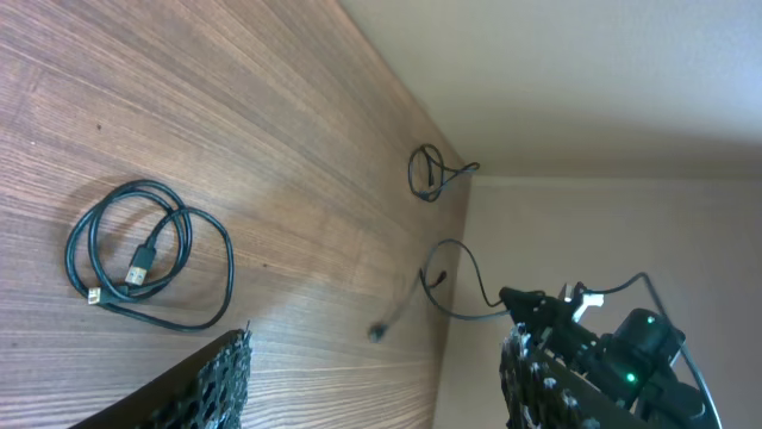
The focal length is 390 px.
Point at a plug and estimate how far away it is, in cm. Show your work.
Pixel: (144, 255)
Opposite edges: (133, 284), (148, 245)
Size in the image = sqrt((148 - 133)**2 + (284 - 245)**2) = 42 px
Physical size ~ 3.3 cm
Depth = focal length * physical size / size in the image = 390 * 3.3 / 42 = 30.6 cm
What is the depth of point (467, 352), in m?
0.951
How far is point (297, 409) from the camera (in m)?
0.523
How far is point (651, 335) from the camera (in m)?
0.493
